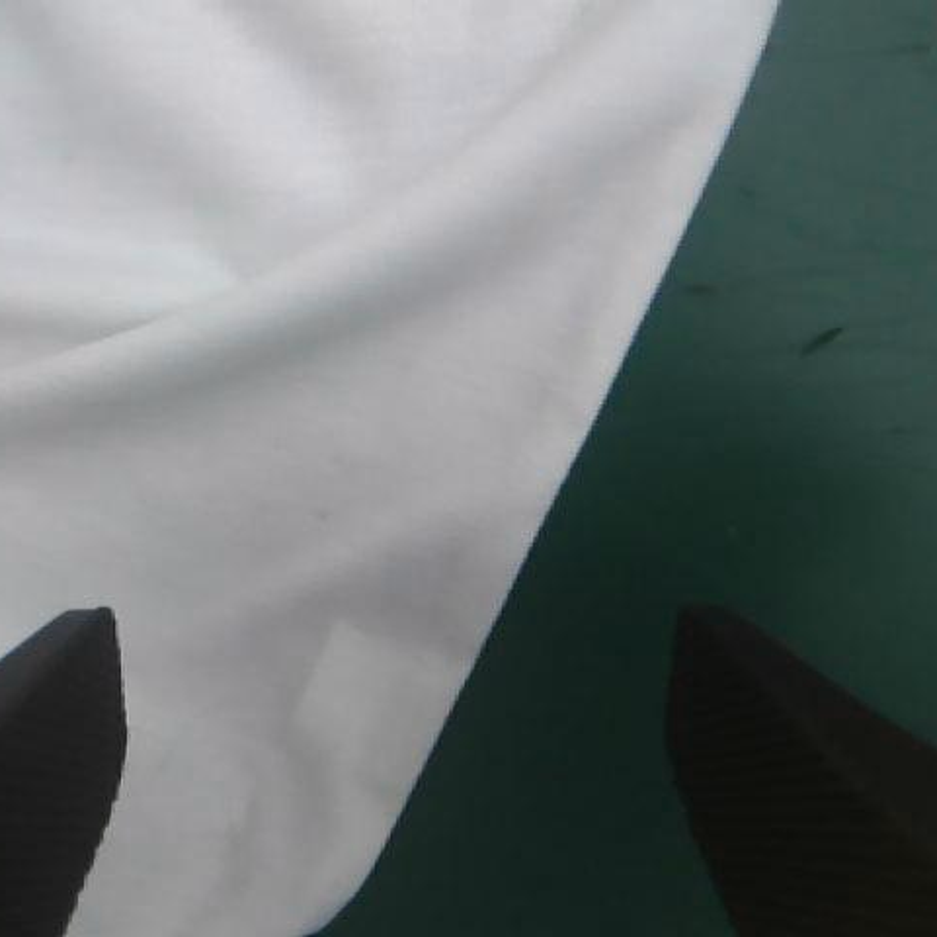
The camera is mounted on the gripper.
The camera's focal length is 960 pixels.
(1) image from the wrist: is it up or down to get on the T-shirt seen at [147, 295]
Solution: up
(2) How far past the fingertips, in the pointing direction, is the T-shirt seen at [147, 295]? Round it.
Solution: 0.05 metres
(3) The T-shirt seen at [147, 295], left of the hand or right of it?
Solution: left
